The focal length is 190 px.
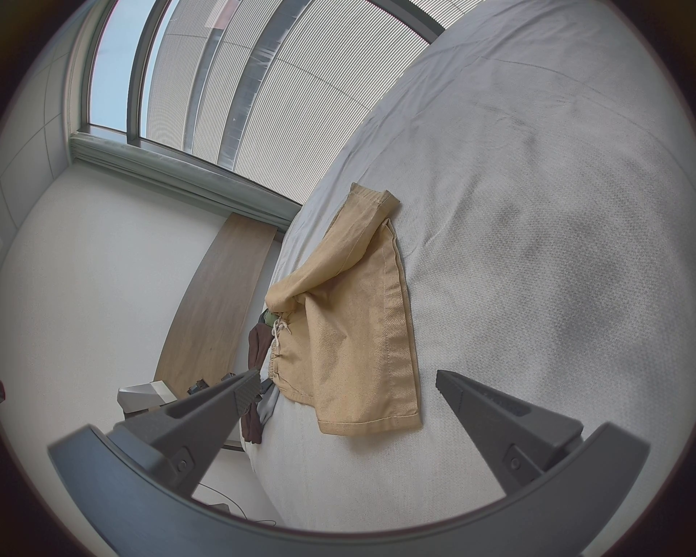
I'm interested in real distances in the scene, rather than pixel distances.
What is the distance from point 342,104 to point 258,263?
43.78 inches

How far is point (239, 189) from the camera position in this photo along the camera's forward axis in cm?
111.3

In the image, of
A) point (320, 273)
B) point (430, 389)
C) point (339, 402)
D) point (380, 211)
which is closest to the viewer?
point (430, 389)

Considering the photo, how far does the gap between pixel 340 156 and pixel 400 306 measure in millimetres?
884

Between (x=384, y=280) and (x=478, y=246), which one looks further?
(x=384, y=280)

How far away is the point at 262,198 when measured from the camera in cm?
119.2

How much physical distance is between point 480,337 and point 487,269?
50 millimetres

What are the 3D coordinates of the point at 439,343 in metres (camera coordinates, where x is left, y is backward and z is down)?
(-0.073, -0.136, 0.052)

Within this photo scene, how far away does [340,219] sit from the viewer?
1.407ft

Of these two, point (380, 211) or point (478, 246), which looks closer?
point (478, 246)

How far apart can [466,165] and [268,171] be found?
135.3 centimetres

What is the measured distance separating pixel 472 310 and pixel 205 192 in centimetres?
161.0

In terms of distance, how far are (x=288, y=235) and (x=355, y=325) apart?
1153 millimetres

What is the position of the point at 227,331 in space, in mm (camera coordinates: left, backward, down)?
(664, -904, 289)

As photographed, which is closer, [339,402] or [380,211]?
[339,402]

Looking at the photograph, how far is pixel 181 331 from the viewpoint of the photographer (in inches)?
30.39

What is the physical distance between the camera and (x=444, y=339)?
134 millimetres

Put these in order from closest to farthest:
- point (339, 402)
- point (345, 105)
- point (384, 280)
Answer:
point (339, 402), point (384, 280), point (345, 105)

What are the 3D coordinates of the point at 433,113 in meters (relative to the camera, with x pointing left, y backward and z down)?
(-0.149, -0.241, -0.286)

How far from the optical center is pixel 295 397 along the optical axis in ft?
1.054

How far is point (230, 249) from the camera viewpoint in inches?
45.07

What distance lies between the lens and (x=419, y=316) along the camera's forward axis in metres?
0.162

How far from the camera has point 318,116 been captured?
875mm
